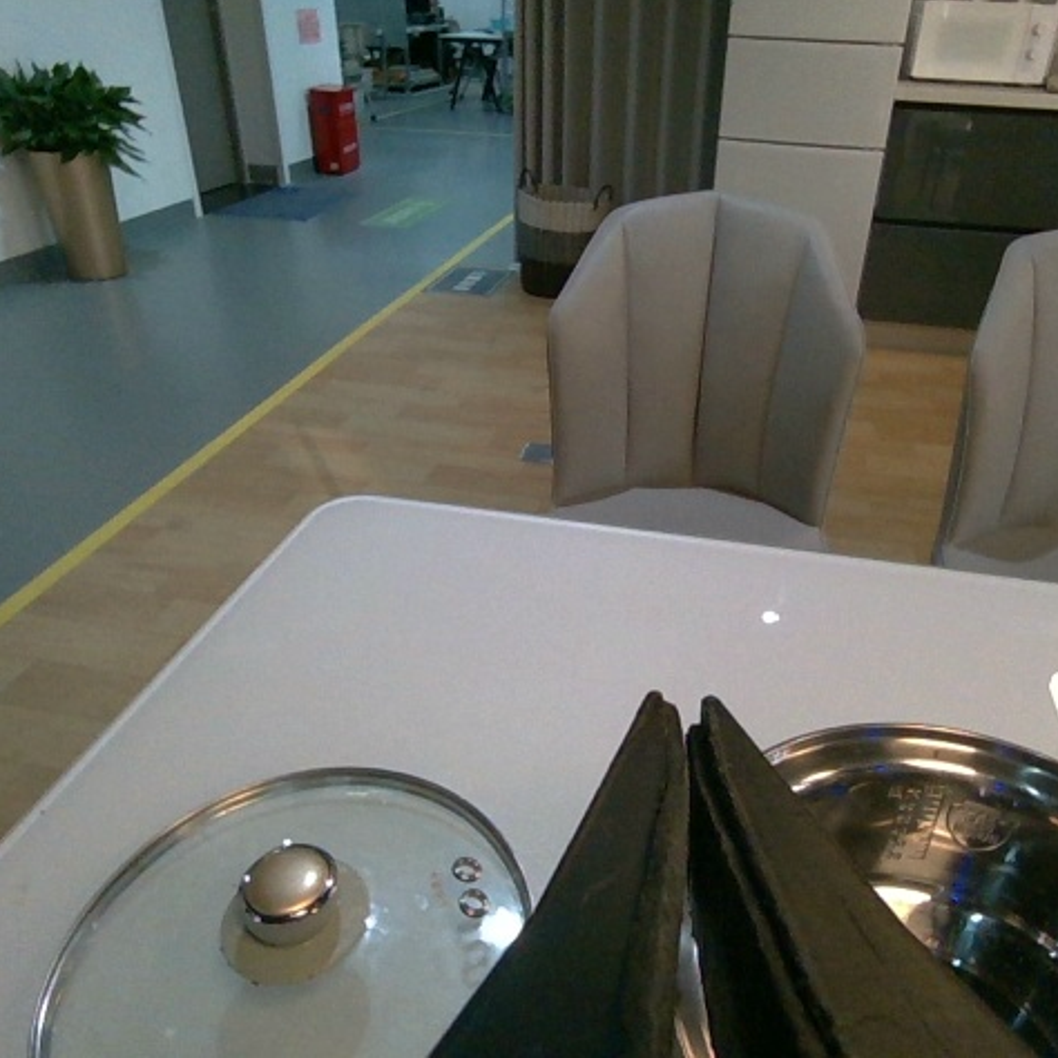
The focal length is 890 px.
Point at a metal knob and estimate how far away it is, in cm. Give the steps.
Position in the image: (286, 889)
Opposite edges: (287, 842), (287, 945)
Apparent size = 945 - 842 = 103 px
Actual size ≈ 4.6 cm
Depth = focal length · actual size / apparent size = 890 · 4.6 / 103 = 39.7 cm
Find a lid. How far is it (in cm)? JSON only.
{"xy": [326, 911], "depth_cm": 42.5}
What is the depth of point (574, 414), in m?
1.41
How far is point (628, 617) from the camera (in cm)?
72.7
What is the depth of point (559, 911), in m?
0.07
